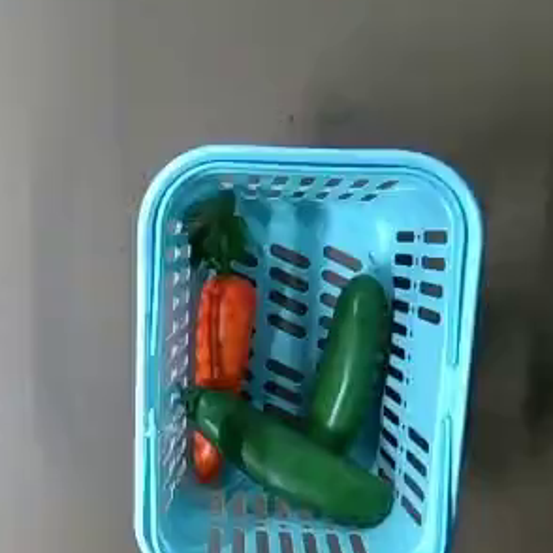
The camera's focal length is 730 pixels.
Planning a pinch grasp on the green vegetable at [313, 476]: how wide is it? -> 4.8 cm
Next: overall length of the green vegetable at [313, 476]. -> 16.4 cm
